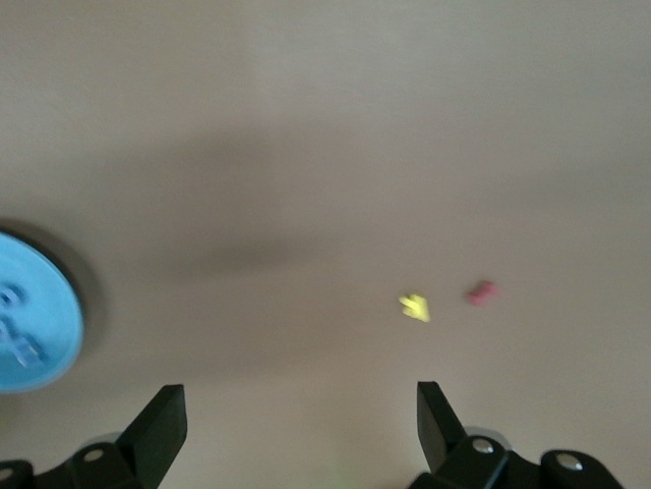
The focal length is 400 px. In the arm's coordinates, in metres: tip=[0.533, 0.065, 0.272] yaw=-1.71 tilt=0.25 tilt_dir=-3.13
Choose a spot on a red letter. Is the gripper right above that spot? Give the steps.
Red letter: pixel (482, 293)
Spot straight below the gripper: (304, 211)
Error right in the image: about 0.209 m
Error up in the image: about -0.105 m
Image right, in the arm's axes = (cos(yaw), sin(yaw)) = (cos(-1.71), sin(-1.71)) = (-0.139, -0.990)
Image up, in the arm's axes = (-sin(yaw), cos(yaw)) = (0.990, -0.139)
Move = error right * image right + error up * image up = 0.209 * (-0.139, -0.990) + (-0.105) * (0.990, -0.139) = (-0.133, -0.192) m
Goal = tip + move = (0.533, 0.065) + (-0.133, -0.192) = (0.400, -0.127) m
Distance to move = sqrt((-0.133)^2 + (-0.192)^2) = 0.234 m
Lined up (within 0.02 m)? 0.234 >= 0.02, so no
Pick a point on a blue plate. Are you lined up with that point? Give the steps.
Blue plate: pixel (32, 327)
Spot straight below the gripper: (304, 211)
Error right in the image: about -0.312 m
Error up in the image: about -0.125 m
Image right, in the arm's axes = (cos(yaw), sin(yaw)) = (cos(-1.71), sin(-1.71)) = (-0.139, -0.990)
Image up, in the arm's axes = (-sin(yaw), cos(yaw)) = (0.990, -0.139)
Move = error right * image right + error up * image up = -0.312 * (-0.139, -0.990) + (-0.125) * (0.990, -0.139) = (-0.080, 0.326) m
Goal = tip + move = (0.533, 0.065) + (-0.080, 0.326) = (0.453, 0.391) m
Distance to move = sqrt((-0.080)^2 + 0.326^2) = 0.336 m
Lined up (within 0.02 m)? 0.336 >= 0.02, so no
